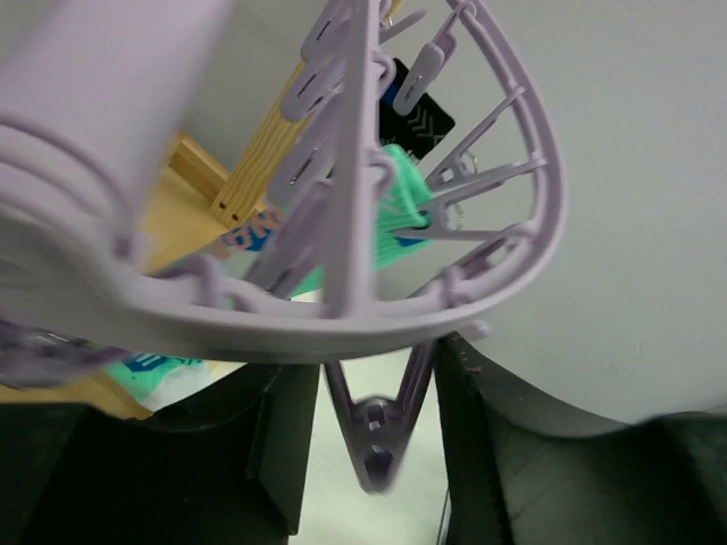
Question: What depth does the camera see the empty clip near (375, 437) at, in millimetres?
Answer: About 126 millimetres.

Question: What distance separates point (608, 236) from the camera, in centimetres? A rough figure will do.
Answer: About 58 centimetres.

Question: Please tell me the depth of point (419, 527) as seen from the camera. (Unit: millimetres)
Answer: About 543 millimetres.

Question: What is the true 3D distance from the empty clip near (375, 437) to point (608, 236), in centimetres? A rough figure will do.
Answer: About 56 centimetres.

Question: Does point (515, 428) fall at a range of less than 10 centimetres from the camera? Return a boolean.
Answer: True

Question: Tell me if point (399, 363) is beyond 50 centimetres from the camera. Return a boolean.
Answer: True

